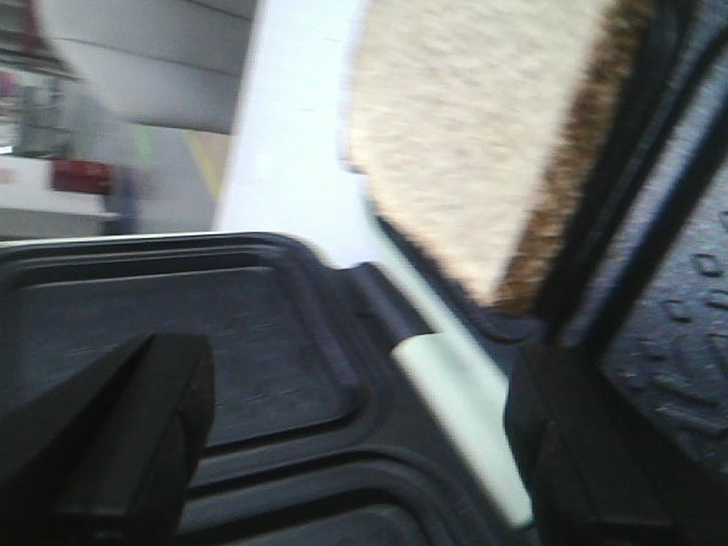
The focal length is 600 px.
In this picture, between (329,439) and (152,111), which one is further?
(152,111)

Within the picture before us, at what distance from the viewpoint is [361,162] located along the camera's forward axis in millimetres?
275

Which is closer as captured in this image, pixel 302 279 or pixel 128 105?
pixel 302 279

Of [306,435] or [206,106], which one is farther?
[206,106]

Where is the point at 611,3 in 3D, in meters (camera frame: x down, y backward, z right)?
(-0.073, -0.161, 0.067)

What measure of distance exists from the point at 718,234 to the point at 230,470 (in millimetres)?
148

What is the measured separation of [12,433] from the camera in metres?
0.077

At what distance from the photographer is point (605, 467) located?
0.080m

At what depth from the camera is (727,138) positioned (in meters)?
0.150

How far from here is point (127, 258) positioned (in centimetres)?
25.2

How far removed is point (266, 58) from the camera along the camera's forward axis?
570 mm

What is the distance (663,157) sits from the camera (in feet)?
0.534

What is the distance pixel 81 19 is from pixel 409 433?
48.20 inches

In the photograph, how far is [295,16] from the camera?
515 mm

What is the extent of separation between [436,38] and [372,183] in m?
0.069

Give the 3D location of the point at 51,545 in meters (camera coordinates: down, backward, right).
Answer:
(0.032, -0.073, -0.037)

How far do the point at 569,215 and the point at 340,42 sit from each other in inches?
12.16

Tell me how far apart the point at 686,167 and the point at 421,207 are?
0.099 m

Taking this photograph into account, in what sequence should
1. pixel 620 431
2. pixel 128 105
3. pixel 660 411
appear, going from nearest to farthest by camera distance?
1. pixel 620 431
2. pixel 660 411
3. pixel 128 105

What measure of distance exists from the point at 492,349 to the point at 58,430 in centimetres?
16.4

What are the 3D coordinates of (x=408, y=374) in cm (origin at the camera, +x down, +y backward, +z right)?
(3.7, -22.4, 1.6)

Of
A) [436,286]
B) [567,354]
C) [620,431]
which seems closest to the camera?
[620,431]

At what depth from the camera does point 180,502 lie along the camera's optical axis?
0.315 feet
